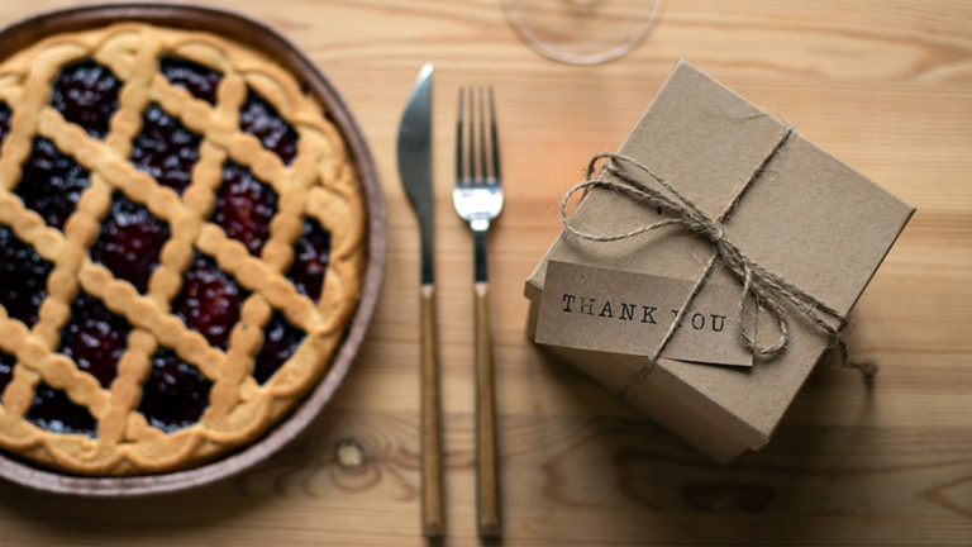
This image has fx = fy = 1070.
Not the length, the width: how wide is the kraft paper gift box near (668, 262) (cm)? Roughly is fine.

12cm

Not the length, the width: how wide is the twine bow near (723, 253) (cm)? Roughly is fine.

12cm

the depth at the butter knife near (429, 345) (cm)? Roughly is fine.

51cm

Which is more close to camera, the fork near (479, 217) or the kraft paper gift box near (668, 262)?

the kraft paper gift box

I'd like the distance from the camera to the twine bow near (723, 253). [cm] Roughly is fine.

40cm

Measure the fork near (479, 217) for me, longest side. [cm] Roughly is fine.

22cm

